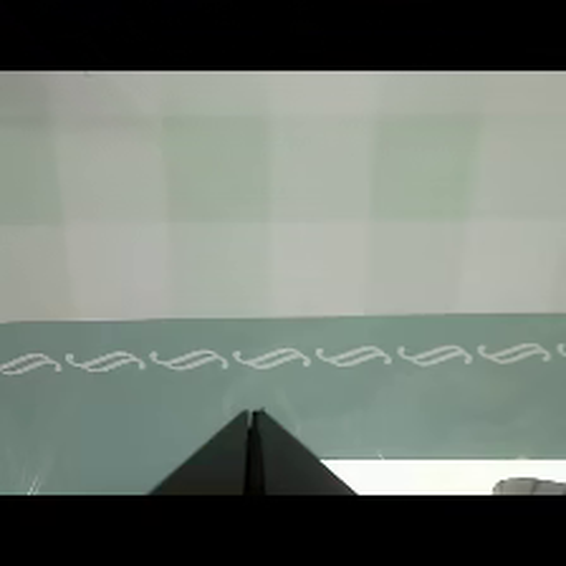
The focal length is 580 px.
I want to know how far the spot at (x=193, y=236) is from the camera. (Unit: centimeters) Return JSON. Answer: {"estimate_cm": 24.2}
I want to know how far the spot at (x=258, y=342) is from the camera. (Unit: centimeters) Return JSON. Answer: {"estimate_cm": 26.3}
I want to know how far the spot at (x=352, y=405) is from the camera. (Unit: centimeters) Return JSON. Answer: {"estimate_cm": 27.8}
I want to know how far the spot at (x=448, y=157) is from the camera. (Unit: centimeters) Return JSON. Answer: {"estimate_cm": 23.4}
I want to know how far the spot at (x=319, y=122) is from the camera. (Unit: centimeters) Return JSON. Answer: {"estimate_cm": 22.6}
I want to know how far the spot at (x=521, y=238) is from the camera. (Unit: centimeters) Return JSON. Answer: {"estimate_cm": 24.8}
